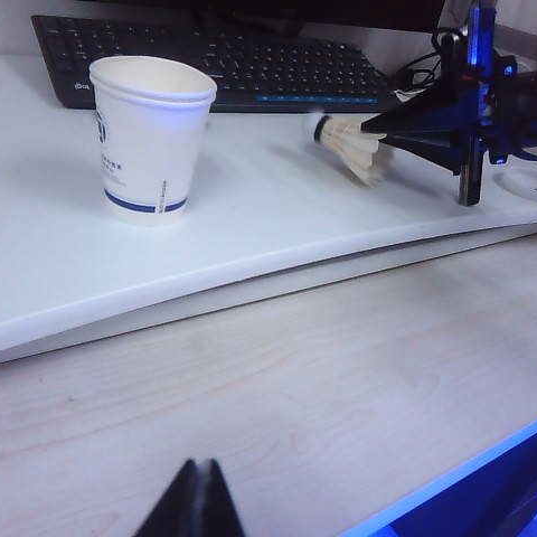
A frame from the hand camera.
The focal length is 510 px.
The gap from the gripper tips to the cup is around 229 millimetres.
